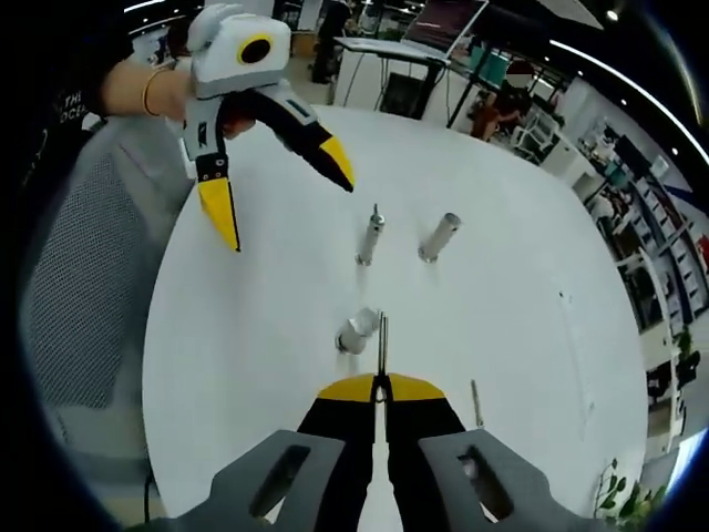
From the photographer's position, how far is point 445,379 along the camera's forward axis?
8.05 inches

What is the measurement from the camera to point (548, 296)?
0.299 meters

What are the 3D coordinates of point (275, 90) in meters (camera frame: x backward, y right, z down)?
(-0.143, -0.079, -0.153)

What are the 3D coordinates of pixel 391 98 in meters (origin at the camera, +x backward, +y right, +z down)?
(-1.713, 0.205, -1.575)

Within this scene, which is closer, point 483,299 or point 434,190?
point 483,299

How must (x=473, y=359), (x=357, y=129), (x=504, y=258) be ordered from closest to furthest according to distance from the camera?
(x=473, y=359) → (x=504, y=258) → (x=357, y=129)

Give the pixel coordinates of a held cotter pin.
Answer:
[382,338]

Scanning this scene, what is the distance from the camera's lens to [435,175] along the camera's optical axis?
37.2cm

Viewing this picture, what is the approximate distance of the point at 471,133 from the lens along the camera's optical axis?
5.723 feet

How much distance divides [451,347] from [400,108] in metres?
2.286

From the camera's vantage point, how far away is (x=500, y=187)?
42.1 cm

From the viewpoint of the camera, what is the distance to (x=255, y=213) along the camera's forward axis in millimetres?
250

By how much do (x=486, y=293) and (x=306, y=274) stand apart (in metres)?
0.215

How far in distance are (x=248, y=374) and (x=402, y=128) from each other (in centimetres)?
52.3

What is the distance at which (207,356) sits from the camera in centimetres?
16.4

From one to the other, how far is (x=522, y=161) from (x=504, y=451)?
816 mm

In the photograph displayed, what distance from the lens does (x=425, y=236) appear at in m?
0.291

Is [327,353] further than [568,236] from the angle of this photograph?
No
